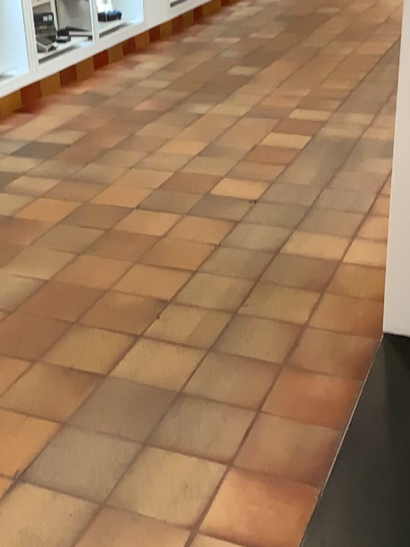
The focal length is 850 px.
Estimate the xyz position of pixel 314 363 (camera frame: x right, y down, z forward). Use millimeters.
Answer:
(343, 281, 2712)

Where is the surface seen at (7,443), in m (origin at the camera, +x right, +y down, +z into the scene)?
(-0.55, 0.47, 2.38)

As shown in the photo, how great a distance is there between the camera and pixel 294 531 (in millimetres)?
2075

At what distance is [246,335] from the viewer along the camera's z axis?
9.42 ft

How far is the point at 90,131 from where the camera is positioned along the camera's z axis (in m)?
4.89

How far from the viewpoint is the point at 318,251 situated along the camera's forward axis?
342 cm

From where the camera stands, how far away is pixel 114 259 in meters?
3.41

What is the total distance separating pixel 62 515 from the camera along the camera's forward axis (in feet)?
6.99

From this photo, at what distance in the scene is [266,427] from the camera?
7.98ft

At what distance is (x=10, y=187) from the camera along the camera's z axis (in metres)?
4.17

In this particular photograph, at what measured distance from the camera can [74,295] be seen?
10.3ft

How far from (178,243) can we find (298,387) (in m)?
1.10

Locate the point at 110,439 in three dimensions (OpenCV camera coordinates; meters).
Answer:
(-0.26, 0.46, 2.39)

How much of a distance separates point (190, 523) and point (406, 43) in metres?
1.43
